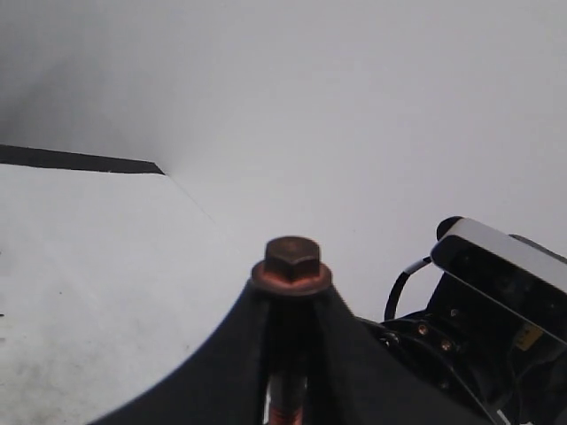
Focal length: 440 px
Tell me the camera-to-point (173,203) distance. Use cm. About 84.8 cm.
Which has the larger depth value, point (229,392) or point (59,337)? Point (59,337).
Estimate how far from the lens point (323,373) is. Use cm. About 8.5 cm.
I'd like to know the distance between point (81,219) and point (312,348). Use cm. About 58.8 cm.
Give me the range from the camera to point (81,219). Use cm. About 61.2 cm.
